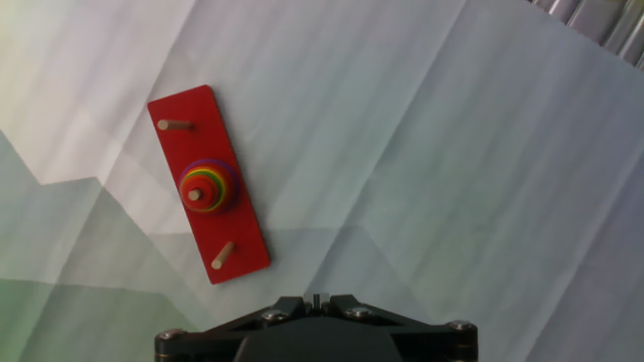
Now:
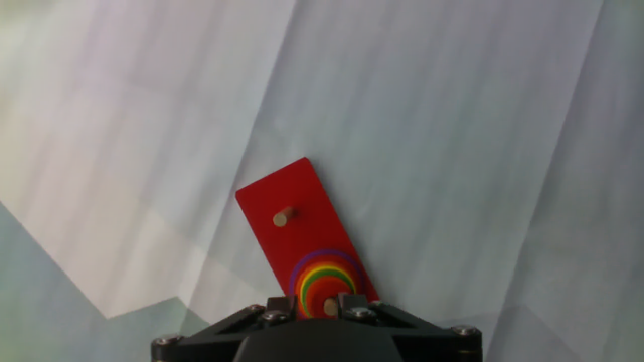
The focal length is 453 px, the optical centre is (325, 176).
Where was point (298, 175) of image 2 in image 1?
[200, 97]
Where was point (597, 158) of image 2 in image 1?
[439, 123]
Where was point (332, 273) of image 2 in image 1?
[209, 174]
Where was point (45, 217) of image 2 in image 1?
[0, 99]
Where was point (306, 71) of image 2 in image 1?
[219, 15]
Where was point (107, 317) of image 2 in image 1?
[41, 183]
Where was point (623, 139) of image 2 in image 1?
[463, 111]
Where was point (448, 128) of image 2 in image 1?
[326, 80]
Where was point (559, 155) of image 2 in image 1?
[410, 116]
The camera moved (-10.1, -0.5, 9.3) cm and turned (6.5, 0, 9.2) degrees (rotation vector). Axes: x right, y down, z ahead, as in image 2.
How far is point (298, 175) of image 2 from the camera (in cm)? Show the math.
In image 1: (200, 97)
Lens distortion: small
Corrected for the turn = (200, 97) rotated by (-6.5, 0, -9.2) degrees = (195, 170)
Disparity in x = 195 - 298 = -103 px
Pixels from centre = 195 - 325 = -130 px
Depth = (focal length · move right - pixels from centre · move ahead) / disparity = (453 · (-10.1) - (-130) · 9.3) / (-103) = (-4575.3 - (-1209)) / (-103) = -3366.3 / (-103) = 32.7 cm
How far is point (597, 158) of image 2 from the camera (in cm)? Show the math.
In image 1: (439, 123)
Lens distortion: small
Corrected for the turn = (439, 123) rotated by (-6.5, 0, -9.2) degrees = (432, 157)
Disparity in x = 432 - 597 = -165 px
Pixels from centre = 432 - 325 = 107 px
Depth = (focal length · move right - pixels from centre · move ahead) / disparity = (453 · (-10.1) - 107 · 9.3) / (-165) = (-4575.3 - 995.1) / (-165) = -5570.4 / (-165) = 33.8 cm
